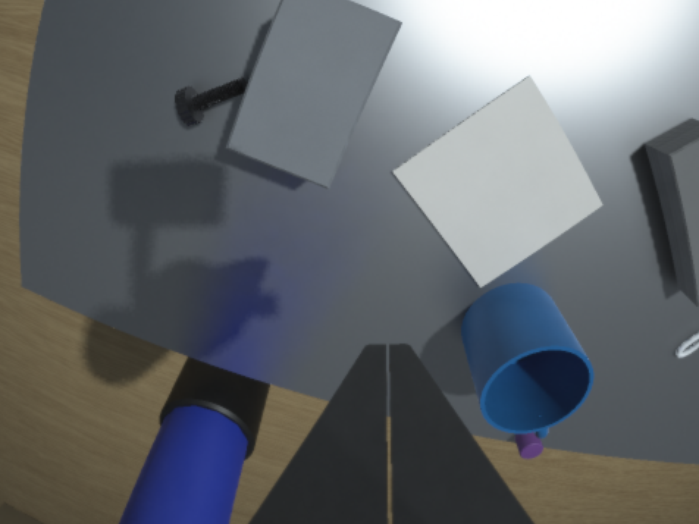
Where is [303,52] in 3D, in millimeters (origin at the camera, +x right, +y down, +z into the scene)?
(-22, -93, 189)

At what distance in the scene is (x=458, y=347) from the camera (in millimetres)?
340

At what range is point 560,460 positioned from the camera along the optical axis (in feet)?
4.364

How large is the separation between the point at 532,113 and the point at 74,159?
31.4 cm

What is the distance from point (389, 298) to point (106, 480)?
1.784 metres

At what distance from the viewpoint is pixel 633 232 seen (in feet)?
0.949

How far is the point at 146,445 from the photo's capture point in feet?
4.512

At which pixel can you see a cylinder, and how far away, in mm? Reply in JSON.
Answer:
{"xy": [529, 445], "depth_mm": 362}

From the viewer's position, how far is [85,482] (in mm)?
1548

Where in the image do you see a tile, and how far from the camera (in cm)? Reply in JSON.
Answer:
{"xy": [501, 182], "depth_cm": 27.6}

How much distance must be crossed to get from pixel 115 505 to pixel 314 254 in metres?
1.951

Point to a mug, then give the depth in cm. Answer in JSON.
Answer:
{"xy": [532, 379], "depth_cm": 31.8}

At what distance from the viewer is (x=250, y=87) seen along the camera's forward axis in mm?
197

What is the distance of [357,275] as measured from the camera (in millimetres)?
315

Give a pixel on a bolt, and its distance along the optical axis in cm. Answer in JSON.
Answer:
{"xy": [196, 103], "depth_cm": 25.0}

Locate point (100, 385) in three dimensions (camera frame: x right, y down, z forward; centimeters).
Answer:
(-78.3, 38.9, 125.8)

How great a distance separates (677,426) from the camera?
387 millimetres

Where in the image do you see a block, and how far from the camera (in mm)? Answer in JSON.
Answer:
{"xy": [312, 82], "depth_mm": 195}
